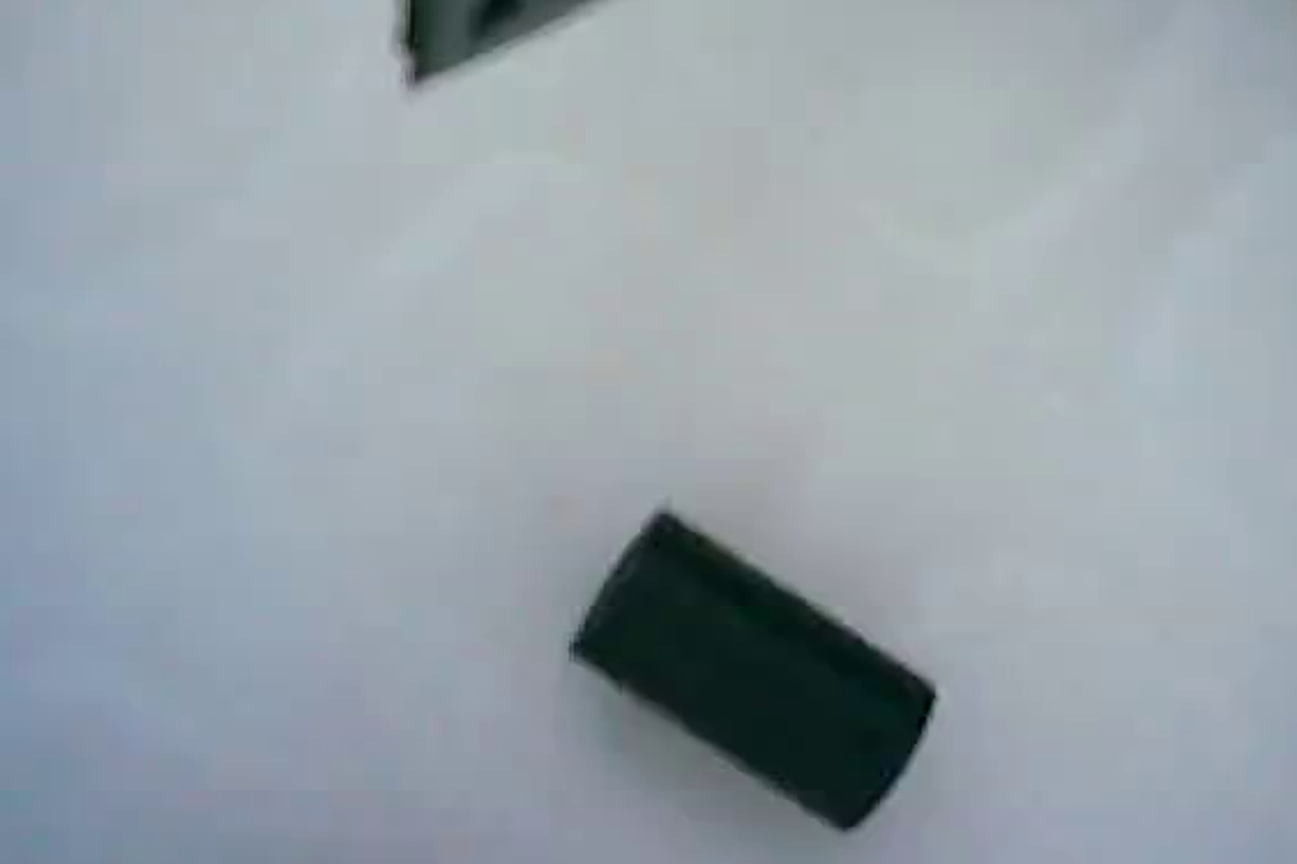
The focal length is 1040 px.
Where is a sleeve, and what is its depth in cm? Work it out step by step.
Location: (752, 667)
Edges: (609, 577), (906, 770)
Apparent size = sqrt((906 - 609)**2 + (770 - 577)**2) = 354 px
Physical size ~ 7.7 cm
Depth = focal length * physical size / apparent size = 1040 * 7.7 / 354 = 22.6 cm
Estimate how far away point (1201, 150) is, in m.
0.259
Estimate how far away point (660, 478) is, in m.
0.258
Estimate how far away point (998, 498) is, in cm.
26.4
